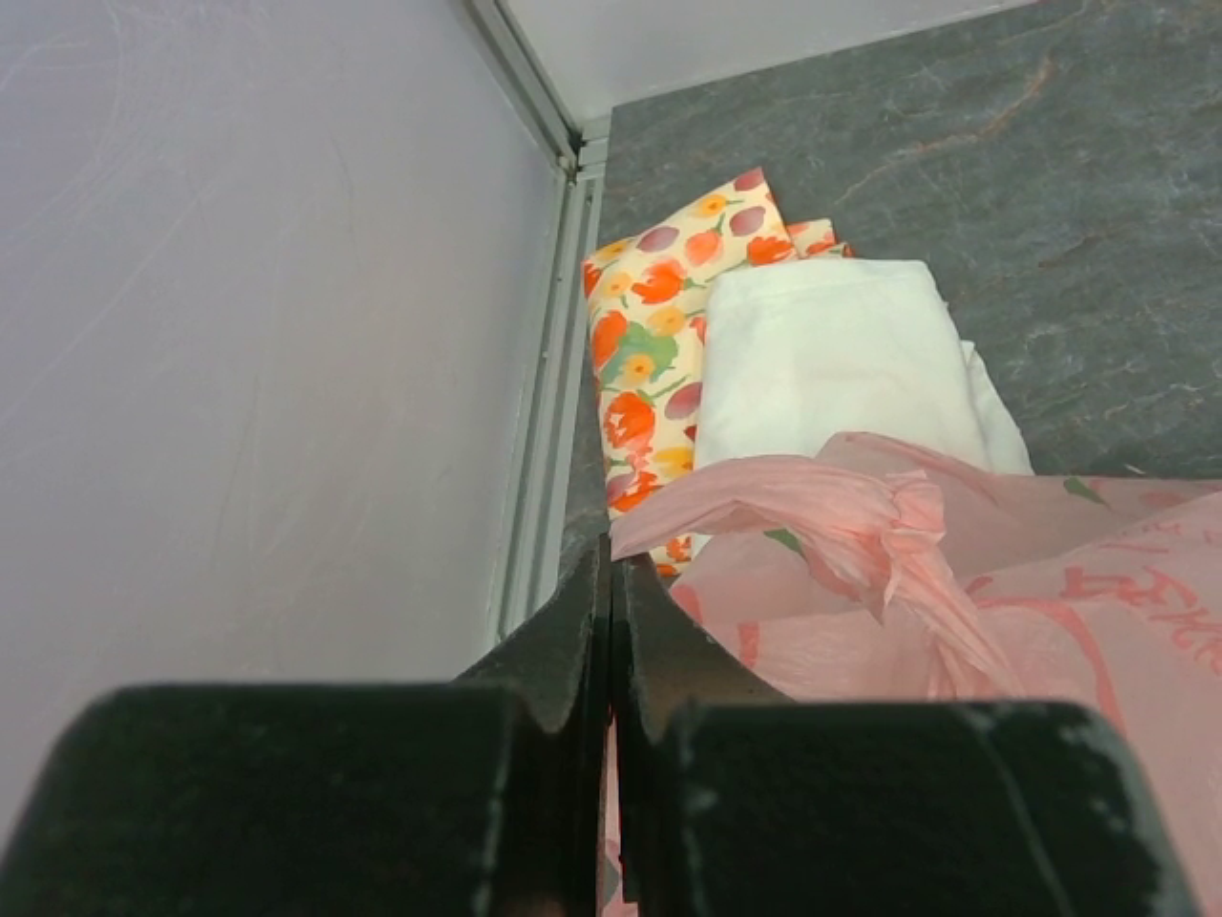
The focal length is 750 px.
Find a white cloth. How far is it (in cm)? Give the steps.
Location: (825, 348)
Edges: (705, 361), (983, 367)
Span in the image = sqrt((983 - 705)^2 + (367 - 361)^2) = 278 px
Physical span ≈ 16.7 cm
Depth = focal length * physical span / span in the image = 750 * 16.7 / 278 = 45.1 cm
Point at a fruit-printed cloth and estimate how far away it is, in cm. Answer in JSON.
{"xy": [646, 281], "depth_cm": 54.3}
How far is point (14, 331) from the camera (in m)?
0.285
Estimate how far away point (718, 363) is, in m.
0.475
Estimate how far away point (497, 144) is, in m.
0.628
